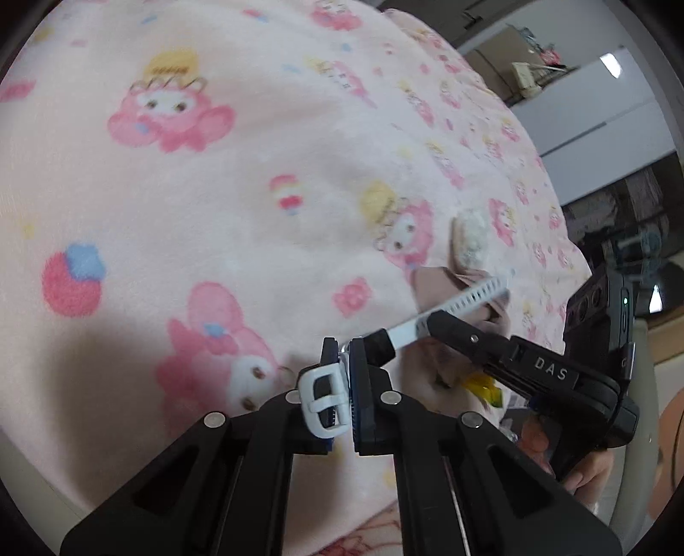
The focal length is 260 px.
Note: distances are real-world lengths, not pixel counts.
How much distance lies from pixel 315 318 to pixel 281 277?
0.107 ft

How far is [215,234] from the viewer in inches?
4.89

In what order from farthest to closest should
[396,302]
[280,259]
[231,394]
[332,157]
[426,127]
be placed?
[426,127] > [396,302] > [332,157] > [280,259] > [231,394]

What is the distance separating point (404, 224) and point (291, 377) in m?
0.158

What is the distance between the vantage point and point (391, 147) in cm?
21.5

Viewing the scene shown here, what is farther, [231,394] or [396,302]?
[396,302]

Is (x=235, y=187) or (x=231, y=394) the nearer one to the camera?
(x=231, y=394)

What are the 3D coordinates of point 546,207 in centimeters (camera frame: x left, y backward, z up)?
(-68.0, -64.4, 23.6)

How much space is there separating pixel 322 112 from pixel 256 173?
0.078 metres

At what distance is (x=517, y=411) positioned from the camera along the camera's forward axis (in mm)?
286

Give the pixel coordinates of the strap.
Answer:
(449, 306)

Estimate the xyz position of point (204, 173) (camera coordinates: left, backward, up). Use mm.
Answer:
(76, -125, 59)

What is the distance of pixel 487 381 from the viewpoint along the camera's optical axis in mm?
231

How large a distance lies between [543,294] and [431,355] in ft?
1.903

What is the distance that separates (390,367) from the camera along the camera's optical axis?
0.190 m

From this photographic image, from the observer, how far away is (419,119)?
334 mm

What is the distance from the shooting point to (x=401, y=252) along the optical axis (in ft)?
0.728

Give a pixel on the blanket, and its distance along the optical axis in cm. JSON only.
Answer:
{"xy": [214, 193], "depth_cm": 12.8}

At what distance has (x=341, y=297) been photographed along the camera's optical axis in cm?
17.5
